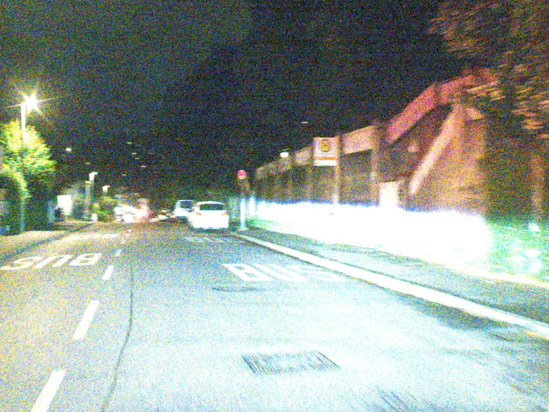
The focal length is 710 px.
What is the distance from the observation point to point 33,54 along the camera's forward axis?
4505 cm

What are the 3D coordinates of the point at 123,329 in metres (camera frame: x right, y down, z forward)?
(-1.77, 1.38, 8.50)

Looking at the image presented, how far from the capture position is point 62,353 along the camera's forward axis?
23.9ft

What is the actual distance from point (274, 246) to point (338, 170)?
333 cm

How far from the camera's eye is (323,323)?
867 centimetres

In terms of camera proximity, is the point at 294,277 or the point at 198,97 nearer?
the point at 294,277

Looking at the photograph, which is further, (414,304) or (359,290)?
(359,290)

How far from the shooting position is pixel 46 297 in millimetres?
11801

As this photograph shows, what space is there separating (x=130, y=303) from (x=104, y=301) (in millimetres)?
523

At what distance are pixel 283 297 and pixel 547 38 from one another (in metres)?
5.50

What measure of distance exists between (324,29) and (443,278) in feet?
42.8

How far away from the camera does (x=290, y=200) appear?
105 ft

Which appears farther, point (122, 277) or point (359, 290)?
point (122, 277)

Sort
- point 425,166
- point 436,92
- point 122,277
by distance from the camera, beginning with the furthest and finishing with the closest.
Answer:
point 436,92 → point 425,166 → point 122,277

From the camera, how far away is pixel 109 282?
1352 centimetres

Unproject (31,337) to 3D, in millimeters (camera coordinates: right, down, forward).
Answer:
(-2801, 1448, 8397)

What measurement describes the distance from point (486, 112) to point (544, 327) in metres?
6.72

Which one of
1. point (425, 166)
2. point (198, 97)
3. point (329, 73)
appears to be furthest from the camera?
point (198, 97)

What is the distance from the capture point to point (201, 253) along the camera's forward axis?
21.0 metres

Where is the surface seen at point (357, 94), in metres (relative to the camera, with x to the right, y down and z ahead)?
(2.71, -3.49, 22.92)

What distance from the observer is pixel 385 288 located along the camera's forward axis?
41.3 feet

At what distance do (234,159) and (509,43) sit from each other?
139 ft

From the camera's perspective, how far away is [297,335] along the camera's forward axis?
26.3 ft
